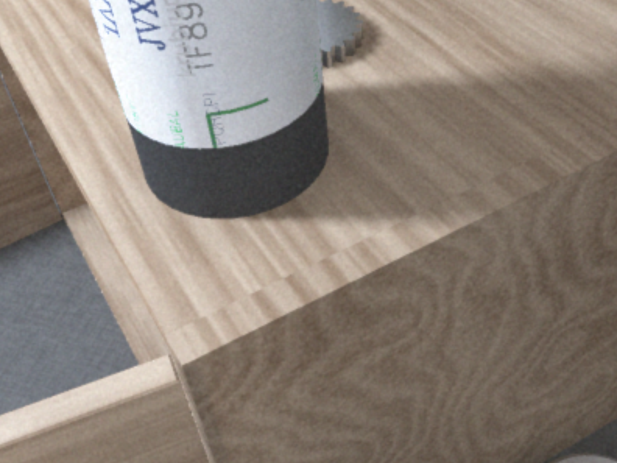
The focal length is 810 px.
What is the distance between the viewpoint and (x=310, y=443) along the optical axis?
384 mm

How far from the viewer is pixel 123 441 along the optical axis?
308 millimetres

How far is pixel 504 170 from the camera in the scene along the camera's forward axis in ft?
1.178

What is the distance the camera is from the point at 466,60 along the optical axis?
419 mm

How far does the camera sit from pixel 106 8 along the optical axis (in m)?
0.293

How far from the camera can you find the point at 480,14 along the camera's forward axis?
17.59 inches

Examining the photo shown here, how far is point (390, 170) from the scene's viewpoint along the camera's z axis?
36.5 cm

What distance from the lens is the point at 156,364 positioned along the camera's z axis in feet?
0.991

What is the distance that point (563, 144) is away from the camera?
367 millimetres
